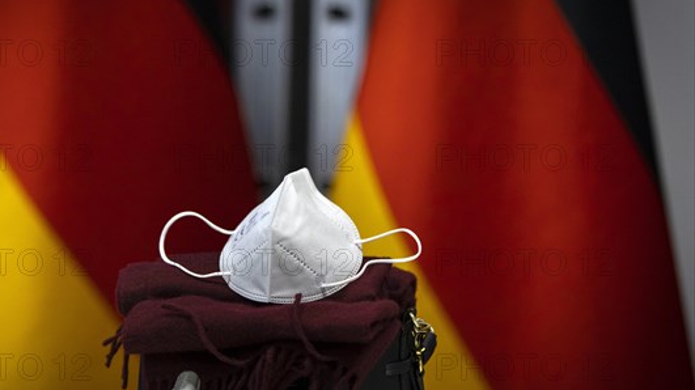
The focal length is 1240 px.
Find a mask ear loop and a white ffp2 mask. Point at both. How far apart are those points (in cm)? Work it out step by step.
Mask ear loop: at (381, 259), depth ≈ 101.5 cm
White ffp2 mask: at (289, 246), depth ≈ 93.2 cm
Gap in the image plane ≈ 7.6 cm
Depth gap = 101.5 − 93.2 = 8.3 cm
Straight-line distance = √(gap in the image plane² + depth gap²) = √(7.6² + 8.3²) = 11.3 cm
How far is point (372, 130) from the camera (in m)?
1.303
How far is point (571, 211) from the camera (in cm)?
129.0
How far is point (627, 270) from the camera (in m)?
1.294
